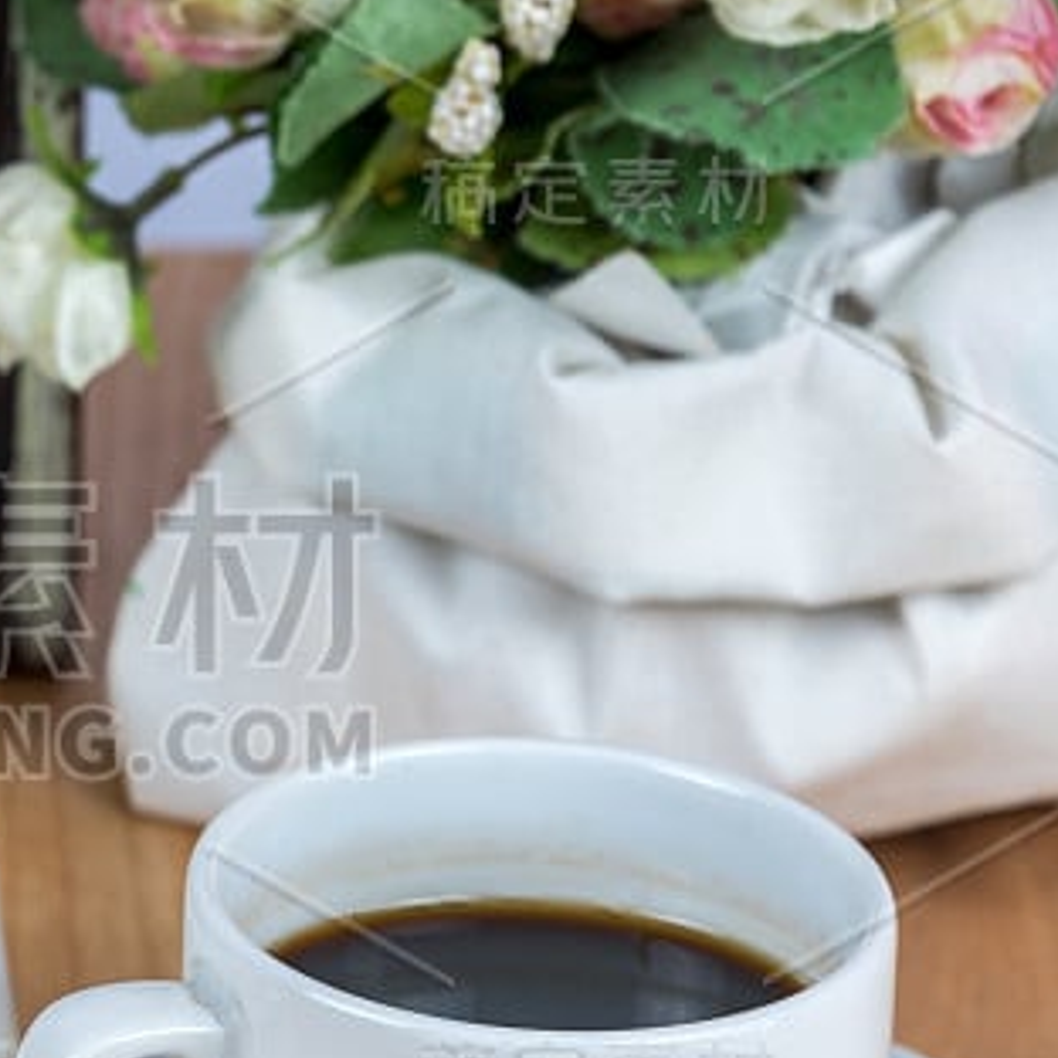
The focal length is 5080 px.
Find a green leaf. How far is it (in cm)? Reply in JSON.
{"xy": [761, 93], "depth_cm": 72.1}
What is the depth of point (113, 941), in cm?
73.6
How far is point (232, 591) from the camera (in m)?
0.761
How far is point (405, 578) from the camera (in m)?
0.749
